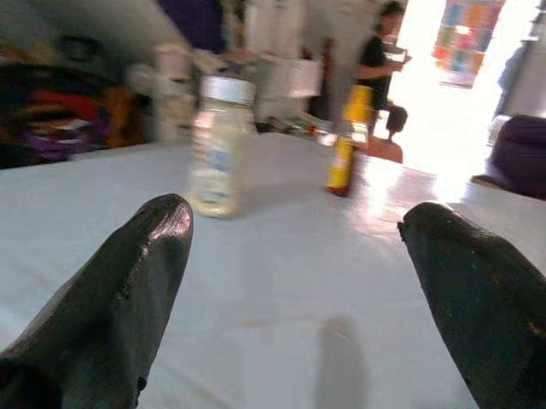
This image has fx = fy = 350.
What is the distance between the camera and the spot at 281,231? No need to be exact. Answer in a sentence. The spot at 281,231 sits 36 centimeters from the camera.
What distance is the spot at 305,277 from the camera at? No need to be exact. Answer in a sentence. The picture puts the spot at 305,277 at a depth of 29 centimeters.
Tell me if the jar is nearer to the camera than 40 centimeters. Yes
